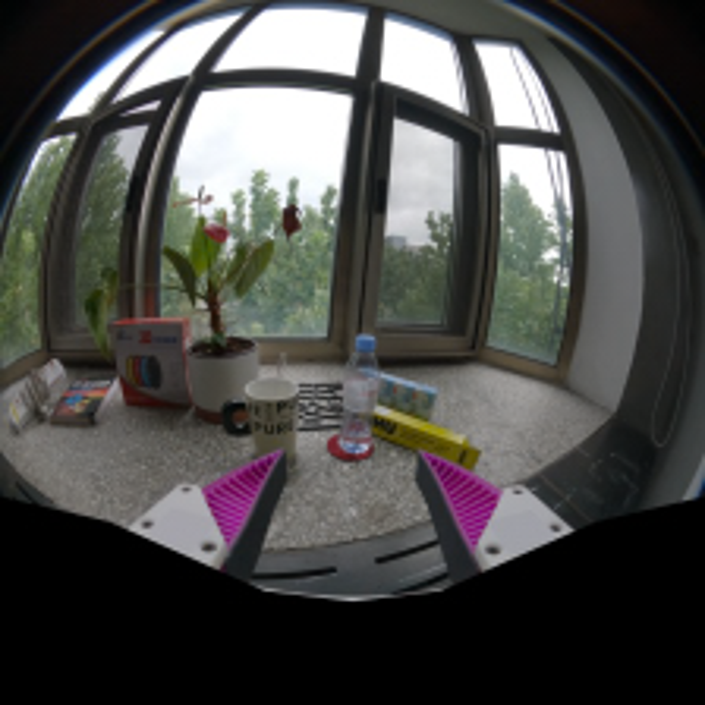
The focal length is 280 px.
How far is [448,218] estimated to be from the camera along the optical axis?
97.9 centimetres

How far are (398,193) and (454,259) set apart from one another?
361 mm

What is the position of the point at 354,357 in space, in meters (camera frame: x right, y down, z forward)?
(0.002, 0.009, 0.446)

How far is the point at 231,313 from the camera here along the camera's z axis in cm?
87.1

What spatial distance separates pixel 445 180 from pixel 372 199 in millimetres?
401

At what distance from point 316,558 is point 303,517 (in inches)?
2.93

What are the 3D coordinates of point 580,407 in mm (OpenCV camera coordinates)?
(820, 202, 713)

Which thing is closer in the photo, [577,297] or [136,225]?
[136,225]

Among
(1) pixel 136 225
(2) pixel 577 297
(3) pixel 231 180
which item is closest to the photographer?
(1) pixel 136 225

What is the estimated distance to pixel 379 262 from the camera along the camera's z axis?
855 millimetres

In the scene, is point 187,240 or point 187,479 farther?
point 187,240

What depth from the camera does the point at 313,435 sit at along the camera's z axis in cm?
54.2

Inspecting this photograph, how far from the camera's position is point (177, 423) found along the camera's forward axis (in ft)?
1.647

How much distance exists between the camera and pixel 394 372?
3.107ft

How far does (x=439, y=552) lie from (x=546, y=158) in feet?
4.798

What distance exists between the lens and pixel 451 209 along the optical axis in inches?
38.19

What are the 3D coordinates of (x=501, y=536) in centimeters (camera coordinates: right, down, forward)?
(5.0, 6.2, 6.6)

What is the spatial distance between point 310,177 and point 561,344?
3.871ft

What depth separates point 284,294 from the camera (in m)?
0.912

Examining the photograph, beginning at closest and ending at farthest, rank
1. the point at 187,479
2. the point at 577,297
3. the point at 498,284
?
the point at 187,479 < the point at 577,297 < the point at 498,284

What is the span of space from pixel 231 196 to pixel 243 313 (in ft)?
1.342

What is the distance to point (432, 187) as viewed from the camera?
91.5 cm

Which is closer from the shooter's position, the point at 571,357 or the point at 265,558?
the point at 265,558
